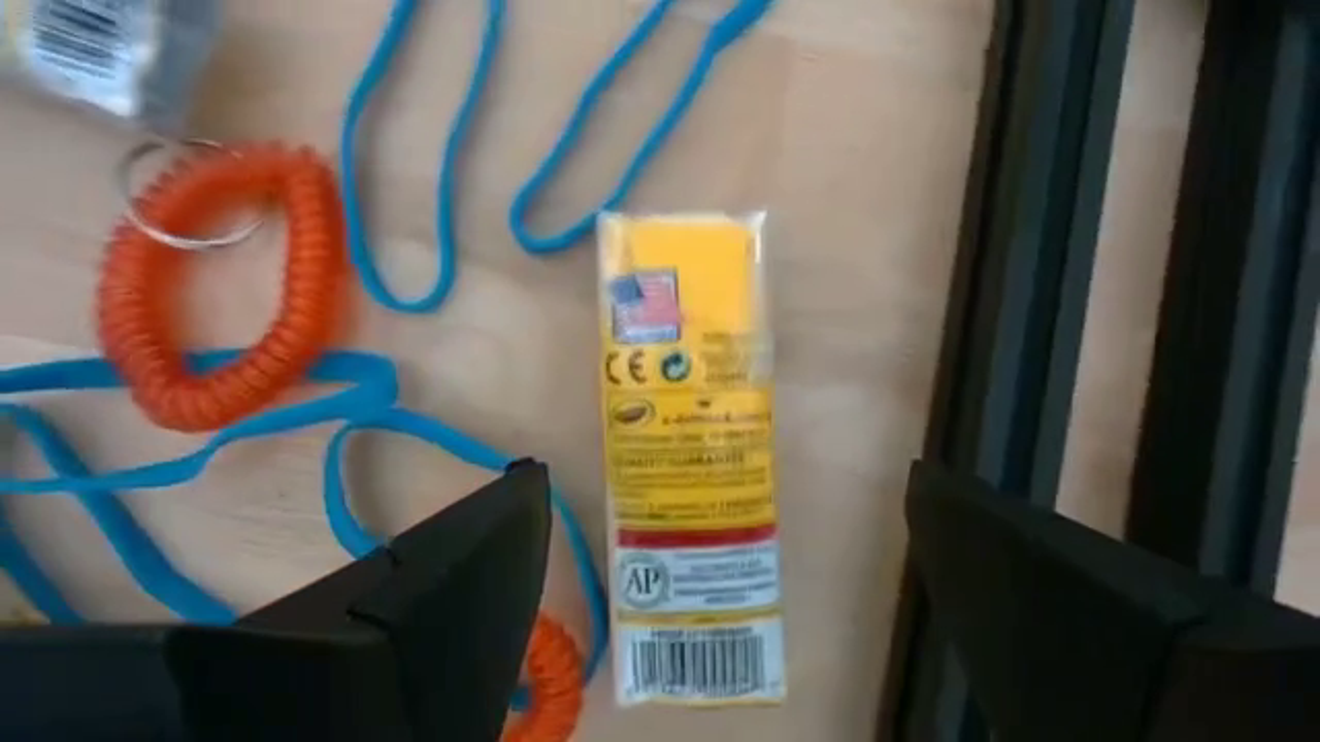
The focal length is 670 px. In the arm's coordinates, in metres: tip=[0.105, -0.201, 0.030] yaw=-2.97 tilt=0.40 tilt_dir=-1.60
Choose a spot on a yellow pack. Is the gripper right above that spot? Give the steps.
Yellow pack: at (683, 446)
Where the gripper would land: (713, 476)
Gap right in the image ≈ -0.005 m
Gap up in the image ≈ 0.006 m
Image right, in the arm's axes = (cos(yaw), sin(yaw)) = (cos(-2.97), sin(-2.97)) = (-0.985, -0.171)
Image up, in the arm's axes = (-sin(yaw), cos(yaw)) = (0.171, -0.985)
Move = gap right · image right + gap up · image up = -0.005 · (-0.985, -0.171) + 0.006 · (0.171, -0.985) = (0.006, -0.005) m
Goal = tip + move = (0.105, -0.201) + (0.006, -0.005) = (0.111, -0.206) m
Length of the move = √(0.006² + (-0.005)²) = 0.008 m
Lined up (within 0.02 m)? 0.008 < 0.02, so yes
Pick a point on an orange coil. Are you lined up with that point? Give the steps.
Orange coil: at (215, 279)
Where the gripper would land: (713, 476)
Gap right in the image ≈ -0.098 m
Gap up in the image ≈ 0.038 m
Image right, in the arm's axes = (cos(yaw), sin(yaw)) = (cos(-2.97), sin(-2.97)) = (-0.985, -0.171)
Image up, in the arm's axes = (-sin(yaw), cos(yaw)) = (0.171, -0.985)
Move = gap right · image right + gap up · image up = -0.098 · (-0.985, -0.171) + 0.038 · (0.171, -0.985) = (0.103, -0.021) m
Goal = tip + move = (0.105, -0.201) + (0.103, -0.021) = (0.208, -0.222) m
Length of the move = √(0.103² + (-0.021)²) = 0.105 m
Lined up (within 0.02 m)? 0.105 ≥ 0.02, so no
